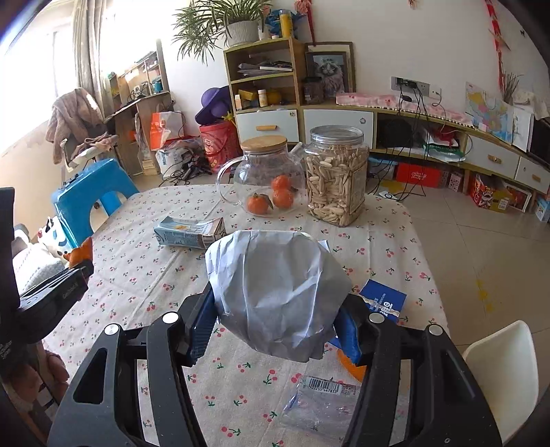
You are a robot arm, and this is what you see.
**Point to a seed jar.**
(335, 175)

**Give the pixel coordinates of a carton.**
(191, 232)

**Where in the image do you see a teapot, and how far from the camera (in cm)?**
(263, 179), 36.3 cm

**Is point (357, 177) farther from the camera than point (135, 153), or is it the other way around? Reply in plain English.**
Point (135, 153) sits farther back.

